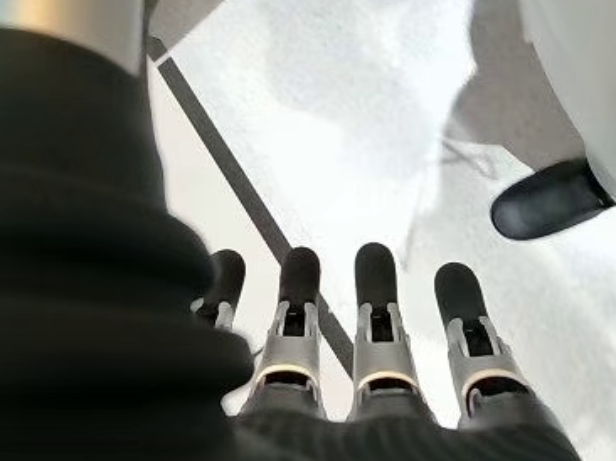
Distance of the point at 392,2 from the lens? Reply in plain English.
As far as I can tell, the point at 392,2 is 608 mm from the camera.
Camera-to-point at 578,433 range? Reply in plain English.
The camera depth at the point at 578,433 is 595 mm.
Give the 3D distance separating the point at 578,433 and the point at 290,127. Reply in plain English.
The 3D distance between the point at 578,433 and the point at 290,127 comes to 461 mm.
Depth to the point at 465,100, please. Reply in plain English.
The camera sees the point at 465,100 at a depth of 594 mm.
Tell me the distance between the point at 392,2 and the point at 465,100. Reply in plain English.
A string stretched from the point at 392,2 to the point at 465,100 would measure 148 mm.
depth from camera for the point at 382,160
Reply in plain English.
The point at 382,160 sits 627 mm from the camera.
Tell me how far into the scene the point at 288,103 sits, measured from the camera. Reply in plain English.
Measured from the camera, the point at 288,103 is 657 mm away.
